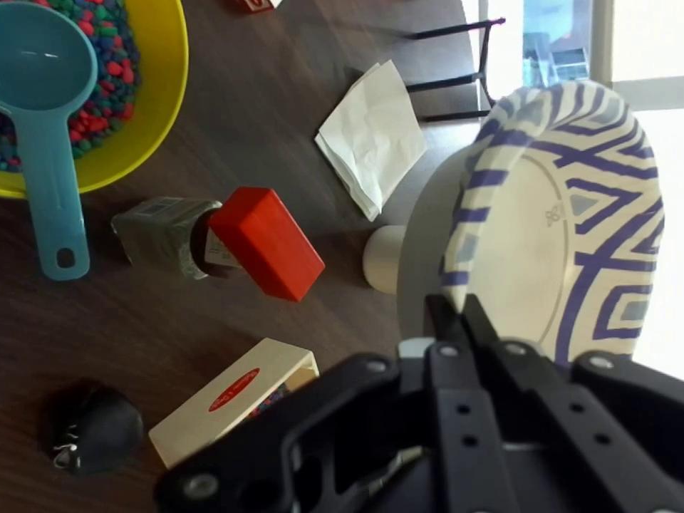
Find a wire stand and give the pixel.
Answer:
(445, 83)

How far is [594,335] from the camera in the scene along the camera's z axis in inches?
9.51

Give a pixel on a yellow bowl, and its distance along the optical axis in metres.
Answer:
(169, 78), 0.330 metres

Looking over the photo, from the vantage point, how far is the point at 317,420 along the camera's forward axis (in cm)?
9.9

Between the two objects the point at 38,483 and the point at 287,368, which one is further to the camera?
the point at 287,368

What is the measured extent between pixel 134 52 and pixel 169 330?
0.208 meters

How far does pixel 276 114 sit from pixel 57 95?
8.67 inches

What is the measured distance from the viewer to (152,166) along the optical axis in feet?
1.297

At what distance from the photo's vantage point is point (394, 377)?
0.381 feet

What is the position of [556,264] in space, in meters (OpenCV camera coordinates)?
(0.098, 0.004, 0.236)

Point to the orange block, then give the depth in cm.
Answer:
(269, 241), 26.9 cm

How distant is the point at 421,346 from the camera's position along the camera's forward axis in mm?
137

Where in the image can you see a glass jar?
[161,231]

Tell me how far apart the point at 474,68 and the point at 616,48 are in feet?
1.063

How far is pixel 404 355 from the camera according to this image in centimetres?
13.1

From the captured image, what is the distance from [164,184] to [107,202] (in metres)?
0.047

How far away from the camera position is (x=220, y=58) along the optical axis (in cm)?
42.9

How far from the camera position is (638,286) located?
0.239m

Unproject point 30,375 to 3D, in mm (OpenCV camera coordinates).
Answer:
(-203, 78, 349)

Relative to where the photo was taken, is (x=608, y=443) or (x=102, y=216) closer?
(x=608, y=443)

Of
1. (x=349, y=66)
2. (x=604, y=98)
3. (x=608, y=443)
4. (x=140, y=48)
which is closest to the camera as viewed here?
(x=608, y=443)
